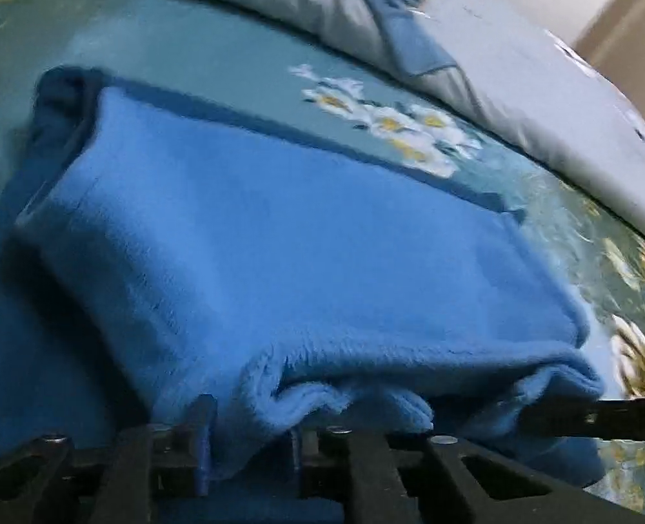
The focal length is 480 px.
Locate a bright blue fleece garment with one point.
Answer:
[282, 245]

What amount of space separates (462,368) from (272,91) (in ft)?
1.044

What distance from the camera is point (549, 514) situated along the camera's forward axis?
64mm

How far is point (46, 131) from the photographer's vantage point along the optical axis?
24.7 centimetres

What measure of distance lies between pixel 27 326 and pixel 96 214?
8.0 centimetres

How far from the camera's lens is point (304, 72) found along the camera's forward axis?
1.531 feet

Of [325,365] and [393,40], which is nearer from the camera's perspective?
[325,365]

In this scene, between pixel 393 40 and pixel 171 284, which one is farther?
pixel 393 40

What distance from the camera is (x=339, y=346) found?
0.525 feet

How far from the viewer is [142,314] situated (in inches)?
6.29

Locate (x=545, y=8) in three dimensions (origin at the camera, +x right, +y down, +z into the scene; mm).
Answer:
(962, -1054, 1643)

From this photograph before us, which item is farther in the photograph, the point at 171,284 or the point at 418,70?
the point at 418,70

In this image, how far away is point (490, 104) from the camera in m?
0.568

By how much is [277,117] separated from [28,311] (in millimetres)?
267

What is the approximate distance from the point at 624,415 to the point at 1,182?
341mm

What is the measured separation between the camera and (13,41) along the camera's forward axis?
1.006 feet

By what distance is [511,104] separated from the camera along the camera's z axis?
1.924 ft

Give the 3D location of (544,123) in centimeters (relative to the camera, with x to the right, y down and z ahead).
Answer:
(32.0, -19.7, 61.1)
